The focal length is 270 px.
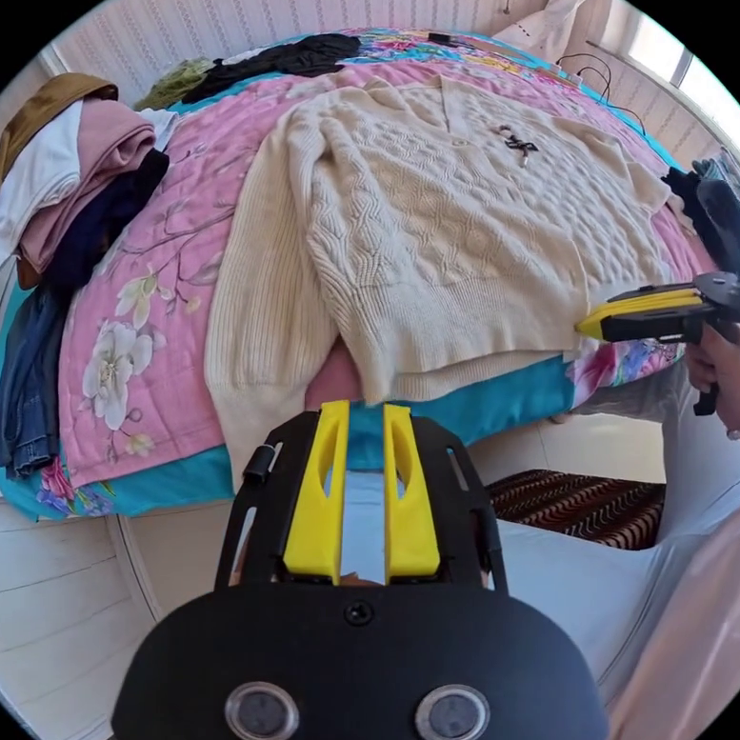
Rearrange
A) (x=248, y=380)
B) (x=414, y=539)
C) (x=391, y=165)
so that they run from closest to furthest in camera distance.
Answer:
(x=414, y=539)
(x=248, y=380)
(x=391, y=165)

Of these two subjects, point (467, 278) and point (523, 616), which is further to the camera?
point (467, 278)

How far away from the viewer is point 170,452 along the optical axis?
0.229m

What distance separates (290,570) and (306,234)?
260mm

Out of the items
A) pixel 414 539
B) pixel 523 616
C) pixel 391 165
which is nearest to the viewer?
pixel 523 616

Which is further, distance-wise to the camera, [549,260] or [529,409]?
[529,409]

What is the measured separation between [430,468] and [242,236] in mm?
300

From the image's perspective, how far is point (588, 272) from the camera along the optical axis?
233 millimetres

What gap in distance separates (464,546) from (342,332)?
187mm

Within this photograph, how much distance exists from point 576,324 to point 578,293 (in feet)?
0.106

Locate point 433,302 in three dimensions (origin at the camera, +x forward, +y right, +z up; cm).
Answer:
(22.8, 5.5, 5.9)

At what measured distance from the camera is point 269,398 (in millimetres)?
227

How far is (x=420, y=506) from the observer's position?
0.071 m

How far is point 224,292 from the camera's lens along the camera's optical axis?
9.44 inches

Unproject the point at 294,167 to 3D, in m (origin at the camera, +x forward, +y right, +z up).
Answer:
(0.261, -0.086, 0.240)

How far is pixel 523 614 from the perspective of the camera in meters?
0.037

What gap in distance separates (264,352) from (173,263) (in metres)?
0.180

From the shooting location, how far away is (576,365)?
0.873 feet

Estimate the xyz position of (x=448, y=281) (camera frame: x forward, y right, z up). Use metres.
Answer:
(0.231, 0.070, 0.081)

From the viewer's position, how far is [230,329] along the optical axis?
0.231 metres

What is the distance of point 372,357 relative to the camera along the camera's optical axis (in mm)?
213

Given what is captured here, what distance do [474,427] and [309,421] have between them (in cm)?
23.0

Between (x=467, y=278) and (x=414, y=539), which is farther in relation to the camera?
(x=467, y=278)
